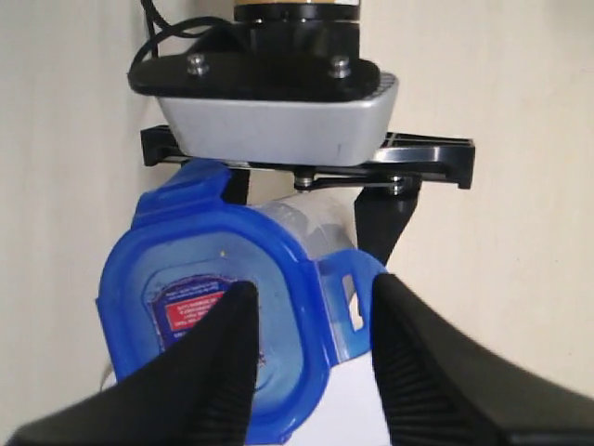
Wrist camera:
camera depth of pixel [497, 110] = 0.368m
Distance (pixel [525, 256], pixel [497, 110]) = 0.121m
Distance (pixel [509, 154], pixel [254, 315]) = 0.327m
nearer item, pixel [343, 255] vs pixel [254, 315] = pixel [254, 315]
distance pixel [343, 255] to pixel [559, 113] = 0.327m
